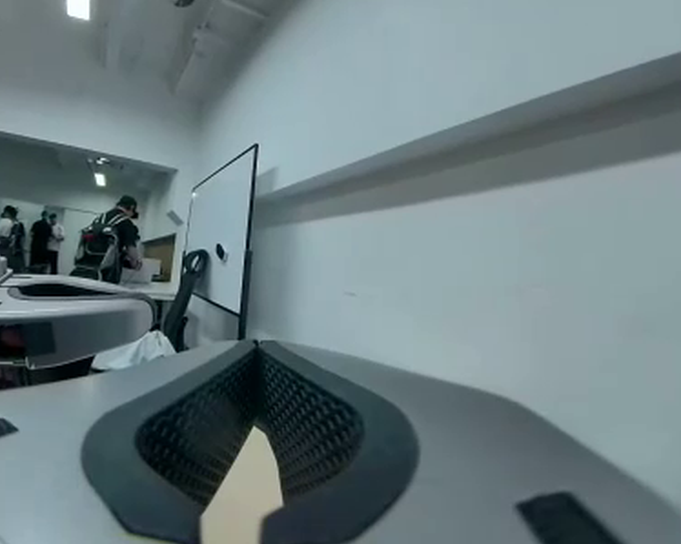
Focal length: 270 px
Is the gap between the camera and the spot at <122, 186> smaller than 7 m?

yes

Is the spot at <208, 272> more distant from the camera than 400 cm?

no

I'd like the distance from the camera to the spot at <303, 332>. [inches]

54.7 in

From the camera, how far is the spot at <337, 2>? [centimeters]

94.5 cm

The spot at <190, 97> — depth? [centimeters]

239.2 cm

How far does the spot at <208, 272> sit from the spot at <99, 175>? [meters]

3.699 m

